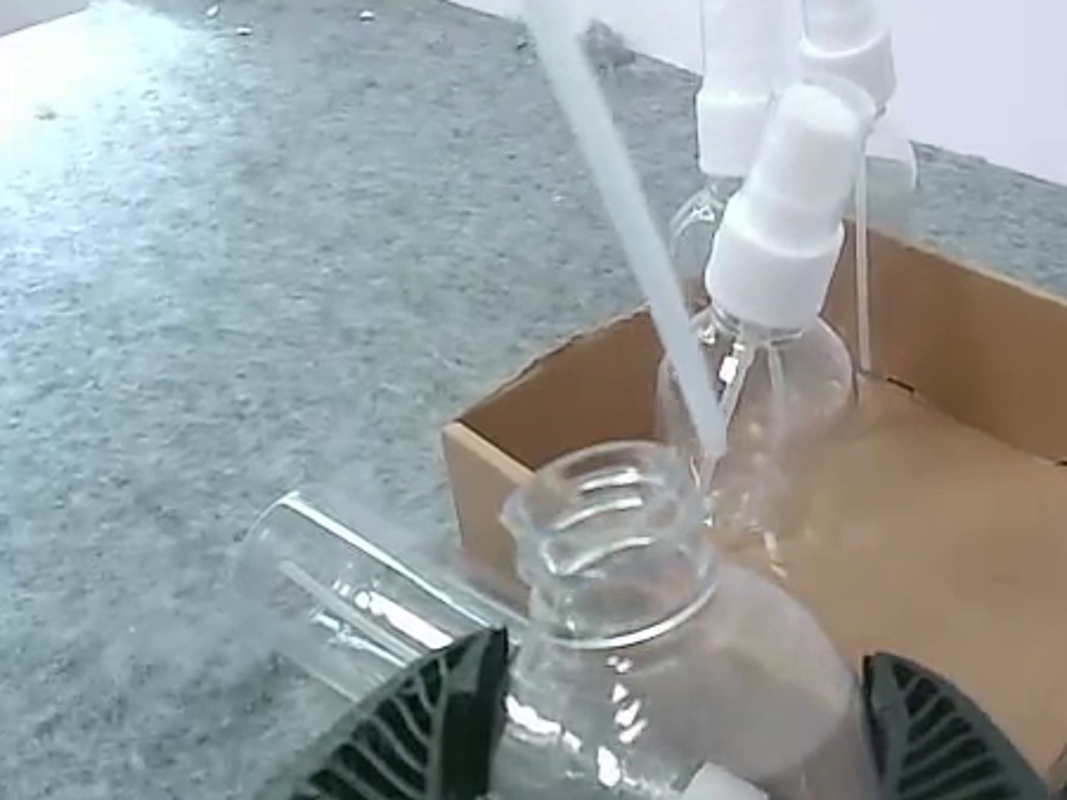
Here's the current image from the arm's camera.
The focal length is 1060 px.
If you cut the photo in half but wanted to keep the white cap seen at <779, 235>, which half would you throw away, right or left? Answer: Left.
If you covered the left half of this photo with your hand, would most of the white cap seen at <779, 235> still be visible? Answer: Yes.
